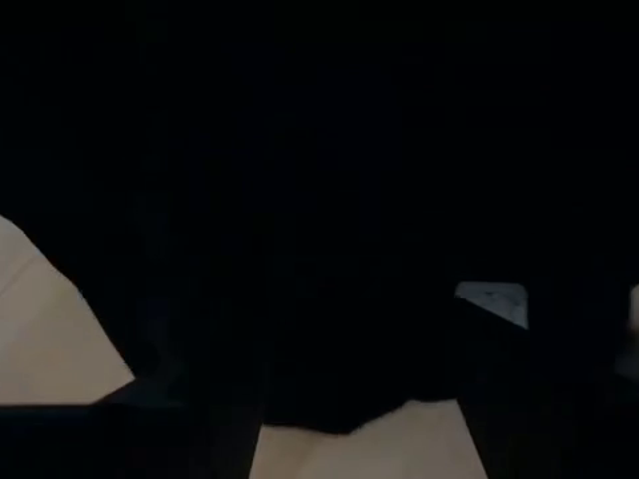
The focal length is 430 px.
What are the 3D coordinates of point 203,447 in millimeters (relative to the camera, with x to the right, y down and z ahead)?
(-17, 30, 62)

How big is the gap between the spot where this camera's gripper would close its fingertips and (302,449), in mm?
148

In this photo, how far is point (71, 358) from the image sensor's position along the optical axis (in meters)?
0.25

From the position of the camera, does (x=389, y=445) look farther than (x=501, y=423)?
Yes

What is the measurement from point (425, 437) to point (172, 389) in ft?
0.65

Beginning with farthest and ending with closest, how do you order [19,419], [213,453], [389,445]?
[389,445] → [213,453] → [19,419]

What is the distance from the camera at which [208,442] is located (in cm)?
6.5

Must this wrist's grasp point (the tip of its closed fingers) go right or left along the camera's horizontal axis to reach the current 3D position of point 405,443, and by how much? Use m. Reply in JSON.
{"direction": "right", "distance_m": 0.035}

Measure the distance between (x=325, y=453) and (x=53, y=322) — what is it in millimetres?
173

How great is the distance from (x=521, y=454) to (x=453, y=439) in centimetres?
16.9

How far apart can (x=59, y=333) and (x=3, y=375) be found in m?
0.04

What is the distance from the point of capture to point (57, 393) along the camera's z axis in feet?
0.79

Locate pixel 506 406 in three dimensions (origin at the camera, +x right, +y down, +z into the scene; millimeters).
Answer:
(33, 30, 75)

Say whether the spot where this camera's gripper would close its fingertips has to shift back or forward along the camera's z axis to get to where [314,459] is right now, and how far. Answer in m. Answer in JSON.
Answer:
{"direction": "forward", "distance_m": 0.114}

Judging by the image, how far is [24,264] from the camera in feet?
0.85

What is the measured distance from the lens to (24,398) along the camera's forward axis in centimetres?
24.1

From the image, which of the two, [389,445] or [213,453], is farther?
[389,445]

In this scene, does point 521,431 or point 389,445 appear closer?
point 521,431

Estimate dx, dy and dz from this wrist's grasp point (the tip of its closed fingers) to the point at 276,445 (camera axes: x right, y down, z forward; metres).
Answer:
(-0.033, 0.088, 0.116)

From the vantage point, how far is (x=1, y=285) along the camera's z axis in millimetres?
257

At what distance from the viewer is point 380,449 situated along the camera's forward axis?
0.22 m

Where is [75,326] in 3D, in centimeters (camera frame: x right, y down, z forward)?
(-14.2, 5.1, 24.9)

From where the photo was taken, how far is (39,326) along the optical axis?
9.84 inches

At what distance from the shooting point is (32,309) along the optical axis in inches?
9.96

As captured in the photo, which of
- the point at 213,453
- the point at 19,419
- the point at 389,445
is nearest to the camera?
the point at 19,419

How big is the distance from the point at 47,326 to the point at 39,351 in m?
0.01
